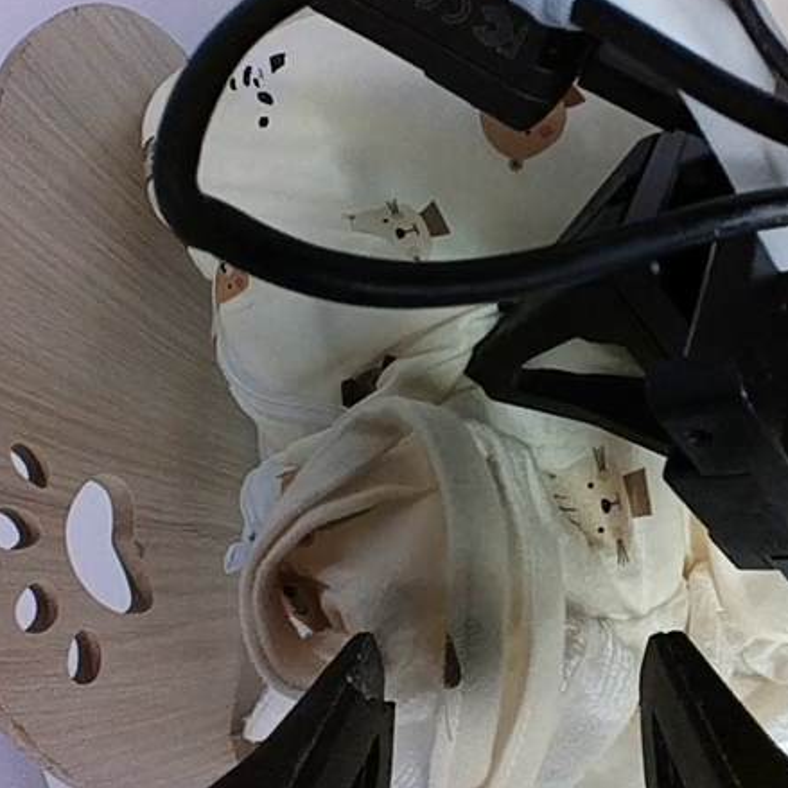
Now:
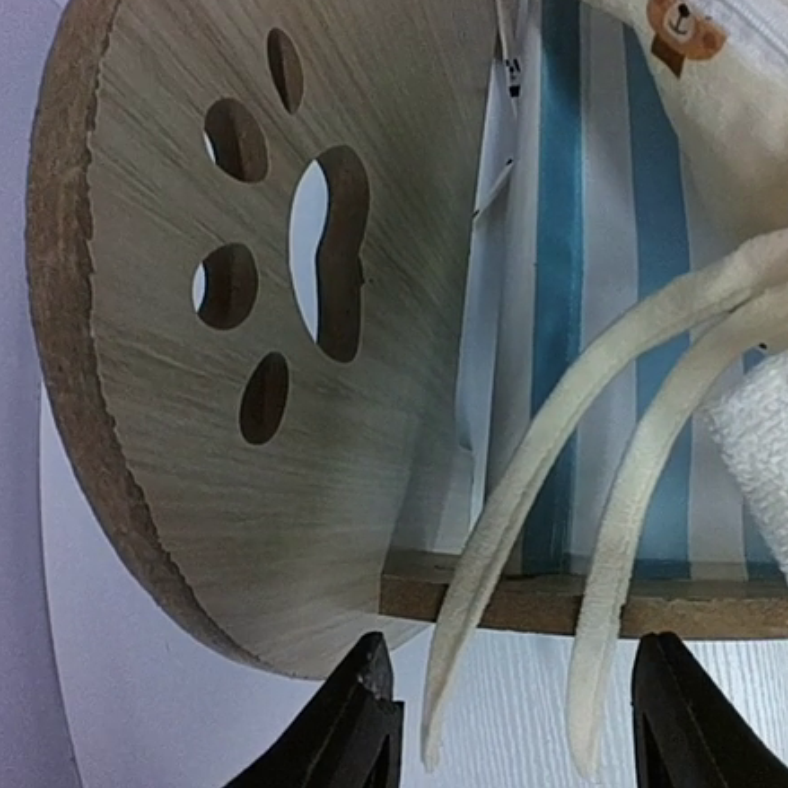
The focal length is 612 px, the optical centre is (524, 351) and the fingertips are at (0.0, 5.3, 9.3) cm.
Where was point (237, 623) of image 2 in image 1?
[104, 784]
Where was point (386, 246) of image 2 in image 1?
[160, 517]
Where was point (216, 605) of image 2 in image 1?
[85, 777]
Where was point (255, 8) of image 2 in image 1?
out of view
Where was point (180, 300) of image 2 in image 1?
[13, 628]
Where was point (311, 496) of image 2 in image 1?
[142, 701]
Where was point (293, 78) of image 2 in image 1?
[40, 465]
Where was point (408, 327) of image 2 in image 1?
[203, 559]
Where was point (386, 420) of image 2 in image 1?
[198, 632]
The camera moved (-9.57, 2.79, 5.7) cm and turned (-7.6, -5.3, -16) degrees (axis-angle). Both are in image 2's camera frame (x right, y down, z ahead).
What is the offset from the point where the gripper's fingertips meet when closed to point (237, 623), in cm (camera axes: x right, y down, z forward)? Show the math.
In image 1: (104, 784)
Lens distortion: too large to triangulate
Depth by eye ≈ 9.6 cm
Right of the camera ≈ -5.2 cm
Down from the camera ≈ 5.0 cm
Offset = (right, down, depth) − fingertips = (-5.2, 5.0, 9.6) − (0.0, 5.3, 9.3) = (-5.2, -0.3, 0.3) cm
Would closing now pinch that exact spot? no
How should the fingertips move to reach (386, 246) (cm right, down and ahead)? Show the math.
In image 1: (160, 517)
Lens distortion: too large to triangulate
Depth by eye ≈ 17.0 cm
Right of the camera = (x − centre x) × depth / focal length = (386 − 524) × 17.0 / 612 = -3.8 cm
Down from the camera = (y − centre y) × depth / focal length = (246 − 351) × 17.0 / 612 = -2.9 cm
Offset = (right, down, depth) − fingertips = (-3.8, -2.9, 17.0) − (0.0, 5.3, 9.3) = (-3.8, -8.2, 7.7) cm
Would closing now pinch that exact spot? no
